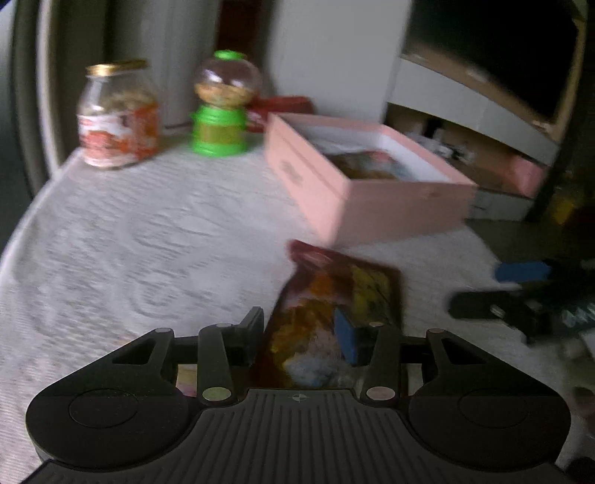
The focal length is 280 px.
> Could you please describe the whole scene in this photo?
A dark gripper reaches over a table with a pale, patterned surface, where a shiny brown packet lies in front of it. Further back are an open pink box with something inside, a clear jar with a gold-coloured lid, and a small green dispenser with a clear top. Behind the table there are pale cabinets or panels and a large dark screen.
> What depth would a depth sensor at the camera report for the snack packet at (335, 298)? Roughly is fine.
Roughly 19 cm.
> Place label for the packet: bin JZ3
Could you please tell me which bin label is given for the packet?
Bin JZ3
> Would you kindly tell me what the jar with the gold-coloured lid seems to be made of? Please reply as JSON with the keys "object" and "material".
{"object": "jar with gold-coloured lid", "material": "clear plastic or glass"}
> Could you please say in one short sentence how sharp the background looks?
The background looks soft and somewhat blurred.
